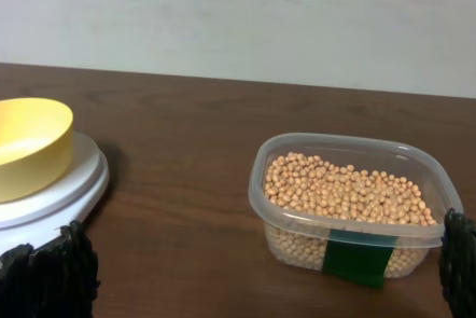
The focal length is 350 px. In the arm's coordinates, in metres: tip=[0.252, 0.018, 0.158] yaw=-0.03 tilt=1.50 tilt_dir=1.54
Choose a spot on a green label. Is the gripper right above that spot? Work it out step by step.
Green label: pixel (354, 262)
Spot straight below the gripper: below the image
Offset right in the image ≈ 0.075 m
Offset up in the image ≈ 0.118 m
Image right, in the arm's axes = (cos(yaw), sin(yaw)) = (cos(-0.03), sin(-0.03)) = (1.000, -0.030)
Image up, in the arm's axes = (-sin(yaw), cos(yaw)) = (0.030, 1.000)
Move = offset right * image right + offset up * image up = 0.075 * (1.000, -0.030) + 0.118 * (0.030, 1.000) = (0.079, 0.116) m
Goal = tip + move = (0.252, 0.018) + (0.079, 0.116) = (0.331, 0.134) m
Length of the move = sqrt(0.079^2 + 0.116^2) = 0.140 m
Lined up (within 0.02 m)? 0.140 >= 0.02, so no
